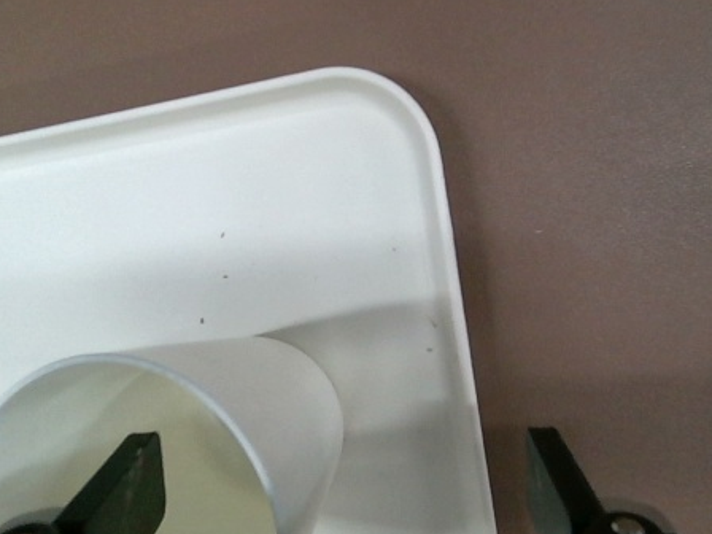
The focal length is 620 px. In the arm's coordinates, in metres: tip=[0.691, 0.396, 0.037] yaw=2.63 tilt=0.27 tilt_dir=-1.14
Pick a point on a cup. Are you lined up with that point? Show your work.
Cup: at (245, 414)
Where the gripper would land: (344, 440)
Offset right in the image ~ -0.012 m
Offset up in the image ~ 0.016 m
Image right, in the arm's axes = (cos(yaw), sin(yaw)) = (cos(2.63), sin(2.63)) = (-0.872, 0.490)
Image up, in the arm's axes = (-sin(yaw), cos(yaw)) = (-0.490, -0.872)
Move = offset right * image right + offset up * image up = -0.012 * (-0.872, 0.490) + 0.016 * (-0.490, -0.872) = (0.003, -0.020) m
Target = tip + move = (0.691, 0.396) + (0.003, -0.020) = (0.694, 0.376) m
Distance to move = sqrt(0.003**2 + (-0.020)**2) = 0.02022 m
Lined up (within 0.02 m)? 0.02022 >= 0.02, so no
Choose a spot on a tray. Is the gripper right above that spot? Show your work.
Tray: at (277, 207)
Where the gripper would land: (344, 440)
Offset right in the image ~ -0.032 m
Offset up in the image ~ 0.065 m
Image right, in the arm's axes = (cos(yaw), sin(yaw)) = (cos(2.63), sin(2.63)) = (-0.872, 0.490)
Image up, in the arm's axes = (-sin(yaw), cos(yaw)) = (-0.490, -0.872)
Move = offset right * image right + offset up * image up = -0.032 * (-0.872, 0.490) + 0.065 * (-0.490, -0.872) = (-0.004, -0.072) m
Target = tip + move = (0.691, 0.396) + (-0.004, -0.072) = (0.687, 0.324) m
Distance to move = sqrt((-0.004)**2 + (-0.072)**2) = 0.072 m
Lined up (within 0.02 m)? 0.072 >= 0.02, so no
